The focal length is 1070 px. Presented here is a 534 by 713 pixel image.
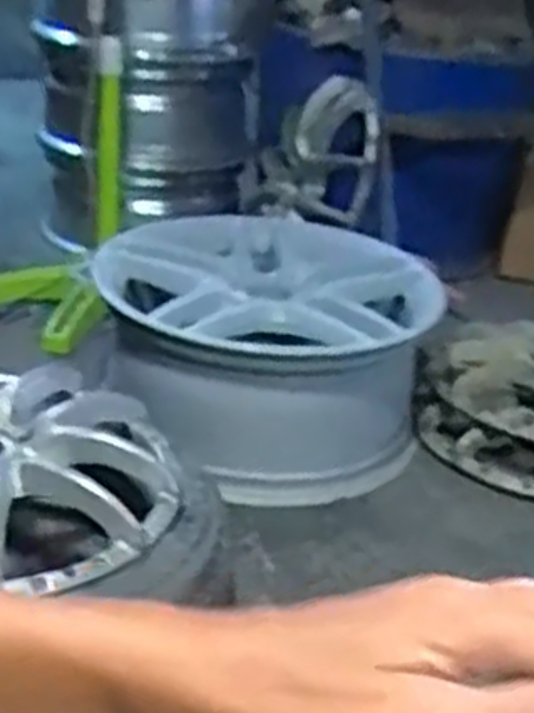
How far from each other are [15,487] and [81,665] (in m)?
0.856

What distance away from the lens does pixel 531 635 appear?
1.023 feet

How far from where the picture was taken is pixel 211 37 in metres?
2.227

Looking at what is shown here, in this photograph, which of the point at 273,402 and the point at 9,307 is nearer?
the point at 273,402

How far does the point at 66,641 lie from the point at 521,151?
6.897 feet

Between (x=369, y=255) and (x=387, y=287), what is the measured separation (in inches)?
5.14

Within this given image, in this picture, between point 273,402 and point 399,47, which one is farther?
point 399,47

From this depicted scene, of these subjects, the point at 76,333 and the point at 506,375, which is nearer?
the point at 506,375

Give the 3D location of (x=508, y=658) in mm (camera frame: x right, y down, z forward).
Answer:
(71, 88, 305)

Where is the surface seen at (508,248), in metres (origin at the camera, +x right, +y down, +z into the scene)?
(0.520, -0.230, 2.343)

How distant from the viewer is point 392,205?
208.5 centimetres

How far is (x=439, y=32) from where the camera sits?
2228mm

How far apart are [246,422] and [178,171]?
1021 millimetres

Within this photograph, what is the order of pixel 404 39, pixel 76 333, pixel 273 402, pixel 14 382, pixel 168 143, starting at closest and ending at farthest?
pixel 14 382 < pixel 273 402 < pixel 76 333 < pixel 404 39 < pixel 168 143

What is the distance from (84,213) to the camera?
223.5cm

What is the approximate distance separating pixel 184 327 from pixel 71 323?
1.856 feet

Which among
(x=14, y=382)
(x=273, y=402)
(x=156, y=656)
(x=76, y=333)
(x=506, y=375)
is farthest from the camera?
(x=76, y=333)

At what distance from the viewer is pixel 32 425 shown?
1208 millimetres

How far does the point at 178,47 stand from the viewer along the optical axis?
88.16 inches

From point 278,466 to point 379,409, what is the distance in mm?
168

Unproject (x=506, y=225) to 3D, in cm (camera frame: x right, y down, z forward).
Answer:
(52.0, -28.2, 236.2)

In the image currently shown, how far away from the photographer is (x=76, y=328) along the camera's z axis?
78.08 inches

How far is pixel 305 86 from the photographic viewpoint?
222.9 cm
